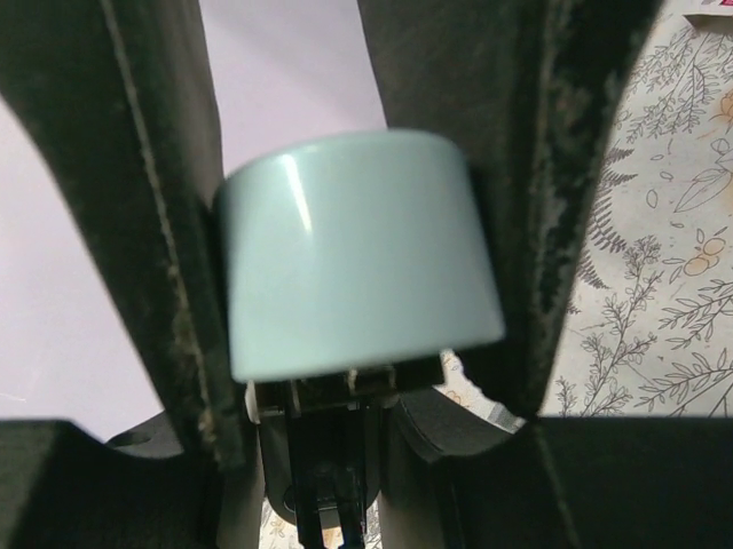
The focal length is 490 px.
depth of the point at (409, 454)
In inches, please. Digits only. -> 2.8
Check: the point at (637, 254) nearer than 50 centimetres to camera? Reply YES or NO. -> YES
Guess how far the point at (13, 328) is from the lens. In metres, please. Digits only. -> 0.573
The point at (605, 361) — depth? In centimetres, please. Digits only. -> 23.5
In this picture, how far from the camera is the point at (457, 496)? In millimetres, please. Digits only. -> 51
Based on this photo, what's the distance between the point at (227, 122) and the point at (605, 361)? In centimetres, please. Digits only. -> 49.0
